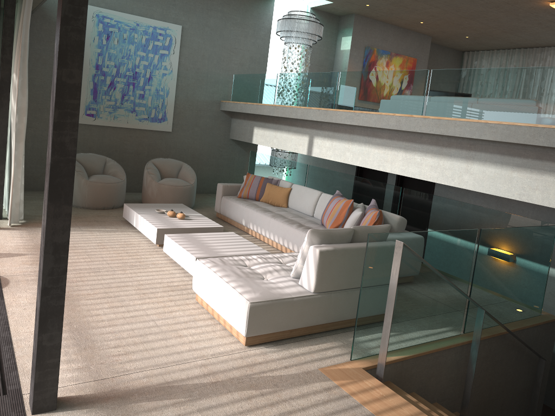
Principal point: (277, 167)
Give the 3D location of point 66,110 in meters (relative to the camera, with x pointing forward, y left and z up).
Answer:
(2.43, 1.07, 0.29)

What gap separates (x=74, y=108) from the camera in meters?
2.45

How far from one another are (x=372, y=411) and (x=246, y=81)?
7359 millimetres

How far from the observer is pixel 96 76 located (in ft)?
27.9

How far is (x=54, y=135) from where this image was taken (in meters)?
2.42

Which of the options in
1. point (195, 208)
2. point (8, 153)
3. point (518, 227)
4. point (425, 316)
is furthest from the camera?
point (195, 208)

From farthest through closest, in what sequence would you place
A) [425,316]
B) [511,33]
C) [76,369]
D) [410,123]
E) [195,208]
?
[511,33]
[195,208]
[410,123]
[425,316]
[76,369]

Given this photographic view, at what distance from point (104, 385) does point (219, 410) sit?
0.73 m

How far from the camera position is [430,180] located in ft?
19.0

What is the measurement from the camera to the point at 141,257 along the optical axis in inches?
213

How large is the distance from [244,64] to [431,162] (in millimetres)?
5432

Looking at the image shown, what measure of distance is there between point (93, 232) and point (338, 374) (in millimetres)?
4024

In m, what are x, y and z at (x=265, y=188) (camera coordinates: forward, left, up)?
(7.62, 0.19, -0.33)

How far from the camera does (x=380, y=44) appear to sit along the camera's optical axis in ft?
37.4

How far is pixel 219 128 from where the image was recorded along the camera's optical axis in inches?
394

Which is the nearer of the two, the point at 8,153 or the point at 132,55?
the point at 8,153

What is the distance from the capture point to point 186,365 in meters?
3.25

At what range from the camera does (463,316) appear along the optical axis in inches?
169

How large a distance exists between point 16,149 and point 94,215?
1.54 meters

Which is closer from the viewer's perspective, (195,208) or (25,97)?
(25,97)

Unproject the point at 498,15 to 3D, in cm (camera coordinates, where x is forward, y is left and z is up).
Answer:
(959, -444, 304)

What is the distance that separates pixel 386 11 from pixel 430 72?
11.8ft

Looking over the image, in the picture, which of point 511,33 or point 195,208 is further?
point 511,33
